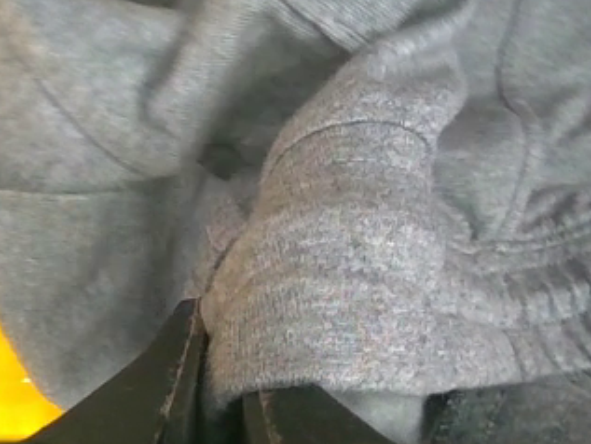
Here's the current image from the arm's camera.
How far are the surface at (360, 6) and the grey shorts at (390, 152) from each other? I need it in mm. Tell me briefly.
They're about 44 mm apart.

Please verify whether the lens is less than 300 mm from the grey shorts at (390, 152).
Yep

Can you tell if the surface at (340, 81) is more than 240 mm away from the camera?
Nope

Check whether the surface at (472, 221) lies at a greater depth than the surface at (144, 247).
Yep

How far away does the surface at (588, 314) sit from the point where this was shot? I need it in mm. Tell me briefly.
Roughly 247 mm.

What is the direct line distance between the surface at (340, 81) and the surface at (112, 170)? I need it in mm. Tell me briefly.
Around 56 mm.

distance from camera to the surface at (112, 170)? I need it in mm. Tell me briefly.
It's 167 mm away.

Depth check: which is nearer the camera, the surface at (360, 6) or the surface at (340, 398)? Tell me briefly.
The surface at (340, 398) is closer.

